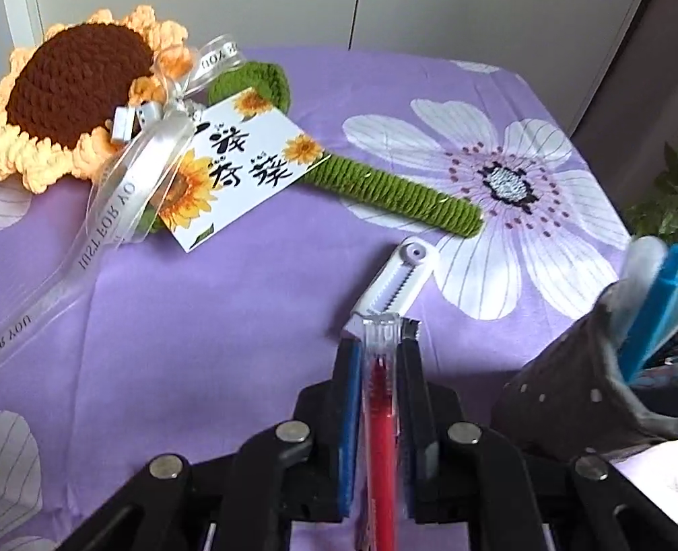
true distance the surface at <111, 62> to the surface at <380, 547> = 32.4cm
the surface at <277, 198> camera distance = 26.8cm
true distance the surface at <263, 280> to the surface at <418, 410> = 16.0cm
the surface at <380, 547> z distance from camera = 11.3cm
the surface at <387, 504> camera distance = 11.5cm
